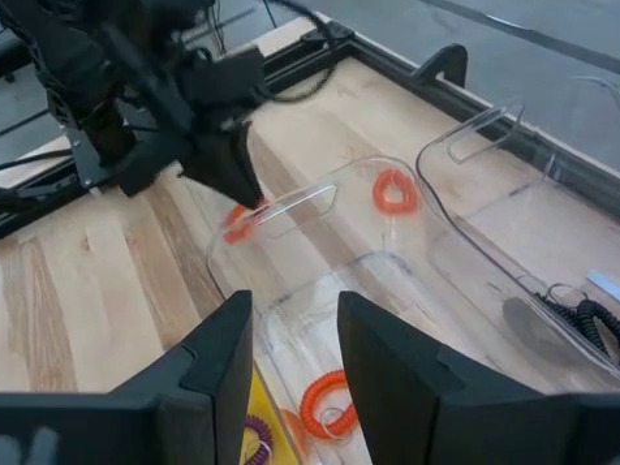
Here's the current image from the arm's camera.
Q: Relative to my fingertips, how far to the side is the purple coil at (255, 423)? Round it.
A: Just about 0.01 metres left.
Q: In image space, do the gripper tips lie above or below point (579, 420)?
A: In the image, the gripper tips are above point (579, 420).
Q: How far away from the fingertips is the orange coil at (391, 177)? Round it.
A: About 0.38 metres straight-line.
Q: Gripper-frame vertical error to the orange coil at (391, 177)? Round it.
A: You'd move 0.05 metres down.
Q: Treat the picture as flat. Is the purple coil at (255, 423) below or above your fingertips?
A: In the picture, the purple coil at (255, 423) is below the fingertips.
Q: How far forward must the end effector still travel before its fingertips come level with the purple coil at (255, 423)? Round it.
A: About 0.16 metres, forward only.
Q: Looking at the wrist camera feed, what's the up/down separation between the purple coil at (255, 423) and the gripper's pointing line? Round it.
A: You need 0.19 metres down.
